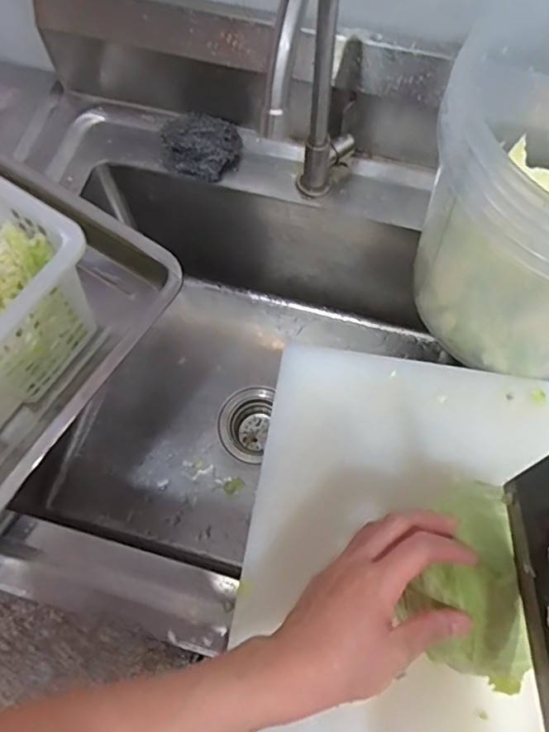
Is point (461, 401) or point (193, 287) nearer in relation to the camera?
point (461, 401)

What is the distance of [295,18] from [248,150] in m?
0.328

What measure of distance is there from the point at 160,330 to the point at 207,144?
0.301 meters

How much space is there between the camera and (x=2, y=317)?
43.3 cm

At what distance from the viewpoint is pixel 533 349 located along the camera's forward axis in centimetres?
57.4

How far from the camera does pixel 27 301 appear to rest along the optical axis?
1.462 feet

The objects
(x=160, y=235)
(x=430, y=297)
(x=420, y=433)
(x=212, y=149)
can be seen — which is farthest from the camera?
(x=160, y=235)

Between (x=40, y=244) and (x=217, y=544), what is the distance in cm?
45.9

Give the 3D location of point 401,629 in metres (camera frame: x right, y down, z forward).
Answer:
(0.081, 0.168, 0.364)

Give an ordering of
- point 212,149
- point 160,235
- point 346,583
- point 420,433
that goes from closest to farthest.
point 346,583, point 420,433, point 212,149, point 160,235

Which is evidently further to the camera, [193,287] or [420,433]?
[193,287]

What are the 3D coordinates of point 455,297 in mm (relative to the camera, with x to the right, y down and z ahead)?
(185, -70, 587)

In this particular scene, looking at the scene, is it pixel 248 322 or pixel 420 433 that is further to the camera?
pixel 248 322

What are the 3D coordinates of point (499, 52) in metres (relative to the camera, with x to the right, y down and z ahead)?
(0.181, -0.252, 0.461)

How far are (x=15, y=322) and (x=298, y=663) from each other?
32.0 cm

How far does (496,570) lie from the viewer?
37.2 centimetres

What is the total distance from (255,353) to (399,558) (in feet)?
1.755

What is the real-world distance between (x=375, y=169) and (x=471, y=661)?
536 millimetres

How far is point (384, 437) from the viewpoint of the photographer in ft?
1.741

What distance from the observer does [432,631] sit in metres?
0.366

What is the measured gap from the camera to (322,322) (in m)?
0.867

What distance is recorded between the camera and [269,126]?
0.390 meters

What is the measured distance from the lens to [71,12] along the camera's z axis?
64.7 cm
